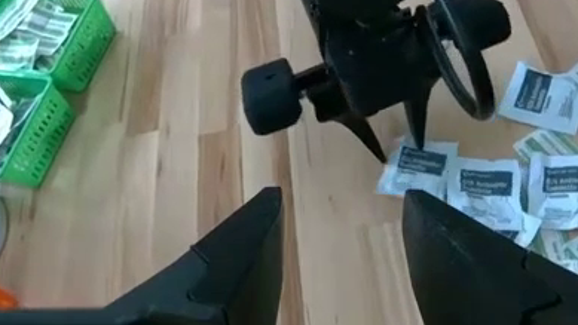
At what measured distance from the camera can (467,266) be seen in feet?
0.25

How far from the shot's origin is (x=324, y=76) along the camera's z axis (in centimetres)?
34.8

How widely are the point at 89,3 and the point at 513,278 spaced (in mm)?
539

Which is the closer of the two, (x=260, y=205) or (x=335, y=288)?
(x=260, y=205)

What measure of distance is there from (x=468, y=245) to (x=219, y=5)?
1.635 ft

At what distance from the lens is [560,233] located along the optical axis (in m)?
0.32

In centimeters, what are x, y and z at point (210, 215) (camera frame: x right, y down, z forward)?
(-6.7, 4.5, 42.0)

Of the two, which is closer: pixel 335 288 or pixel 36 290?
pixel 335 288

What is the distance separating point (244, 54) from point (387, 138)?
0.18 metres

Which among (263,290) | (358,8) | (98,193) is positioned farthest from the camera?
(98,193)

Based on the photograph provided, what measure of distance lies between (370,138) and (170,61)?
249mm

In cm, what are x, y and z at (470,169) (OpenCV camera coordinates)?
(13.6, 0.5, 35.7)

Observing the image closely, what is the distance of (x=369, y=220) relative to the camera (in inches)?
14.63

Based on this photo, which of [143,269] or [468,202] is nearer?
[468,202]

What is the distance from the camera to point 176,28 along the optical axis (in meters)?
0.53

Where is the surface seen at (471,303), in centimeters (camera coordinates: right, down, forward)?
(2.8, 2.2, 7.5)

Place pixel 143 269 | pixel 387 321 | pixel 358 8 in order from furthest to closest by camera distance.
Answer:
1. pixel 143 269
2. pixel 387 321
3. pixel 358 8

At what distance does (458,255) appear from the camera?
7.8 cm

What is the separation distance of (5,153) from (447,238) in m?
0.52

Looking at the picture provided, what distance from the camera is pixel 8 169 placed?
455 millimetres

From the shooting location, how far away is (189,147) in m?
0.46

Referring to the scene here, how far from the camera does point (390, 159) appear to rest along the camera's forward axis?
0.39 meters

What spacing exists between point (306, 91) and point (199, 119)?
155 mm
